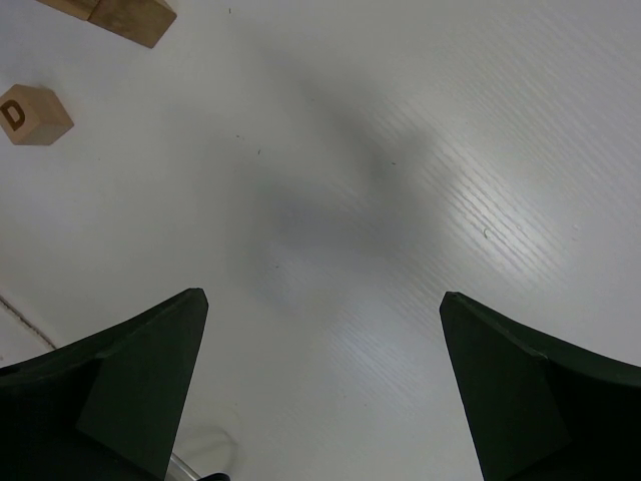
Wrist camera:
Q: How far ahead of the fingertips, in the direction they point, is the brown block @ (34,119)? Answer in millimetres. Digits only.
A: 158
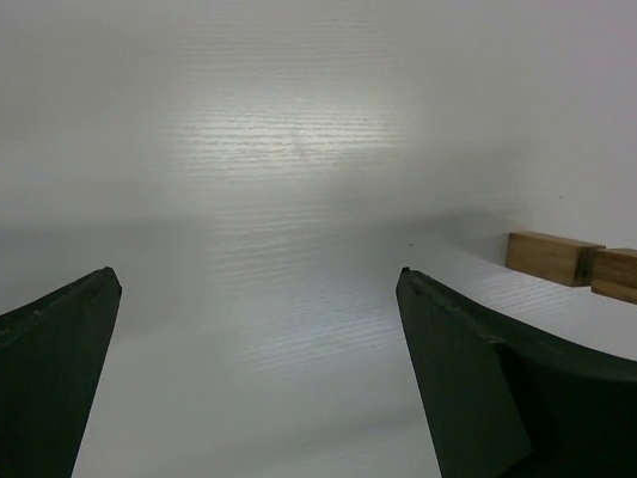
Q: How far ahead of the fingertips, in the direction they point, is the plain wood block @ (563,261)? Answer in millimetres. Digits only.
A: 105
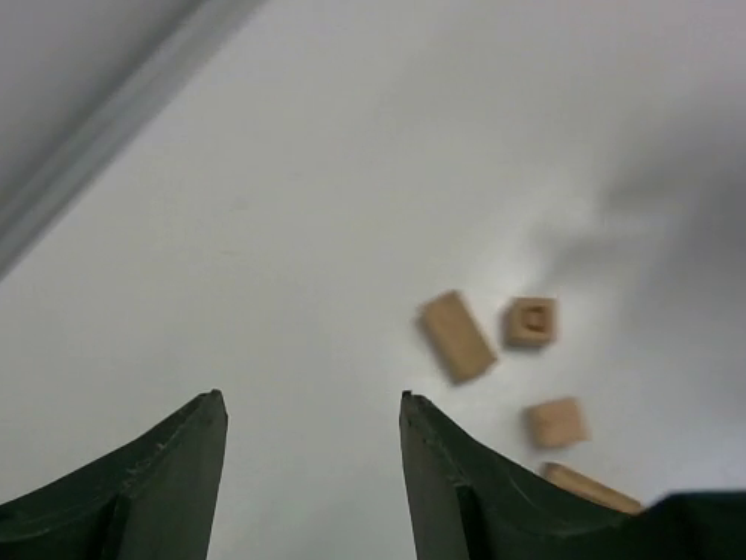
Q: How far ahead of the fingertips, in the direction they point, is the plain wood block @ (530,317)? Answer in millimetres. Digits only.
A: 185
